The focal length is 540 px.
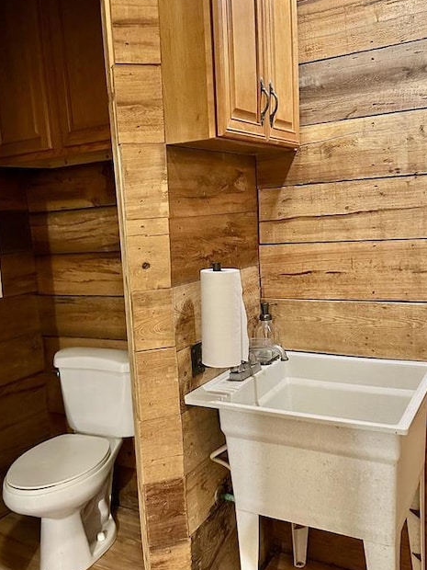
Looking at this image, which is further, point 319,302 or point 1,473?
point 1,473

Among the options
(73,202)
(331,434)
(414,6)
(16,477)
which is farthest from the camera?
(73,202)

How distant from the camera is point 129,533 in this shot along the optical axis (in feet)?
8.12

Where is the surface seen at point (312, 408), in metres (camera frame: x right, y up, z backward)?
(0.35, -0.44, -1.94)

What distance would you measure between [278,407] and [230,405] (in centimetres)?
37

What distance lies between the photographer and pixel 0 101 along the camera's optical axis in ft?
7.52

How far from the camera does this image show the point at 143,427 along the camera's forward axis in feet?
5.31

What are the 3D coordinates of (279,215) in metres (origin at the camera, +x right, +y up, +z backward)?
(0.25, 0.27, -2.09)

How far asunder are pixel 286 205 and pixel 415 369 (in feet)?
2.43

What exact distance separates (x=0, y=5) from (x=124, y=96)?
1127 mm

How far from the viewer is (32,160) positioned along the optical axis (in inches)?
91.0

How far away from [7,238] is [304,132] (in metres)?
1.50

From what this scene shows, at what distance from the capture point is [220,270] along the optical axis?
5.33 feet

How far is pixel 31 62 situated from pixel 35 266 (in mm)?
1016

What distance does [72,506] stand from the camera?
6.87 ft

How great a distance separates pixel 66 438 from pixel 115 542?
51 cm

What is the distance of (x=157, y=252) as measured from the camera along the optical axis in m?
1.57

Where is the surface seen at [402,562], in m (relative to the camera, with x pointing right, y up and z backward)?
(0.69, -1.01, -2.03)

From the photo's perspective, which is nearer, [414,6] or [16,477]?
[414,6]

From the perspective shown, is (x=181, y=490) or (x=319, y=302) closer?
(x=181, y=490)

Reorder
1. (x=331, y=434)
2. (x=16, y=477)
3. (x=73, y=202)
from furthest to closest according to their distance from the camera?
(x=73, y=202) > (x=16, y=477) > (x=331, y=434)

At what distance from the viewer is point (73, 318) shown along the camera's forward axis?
267 centimetres

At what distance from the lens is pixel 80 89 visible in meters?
2.09
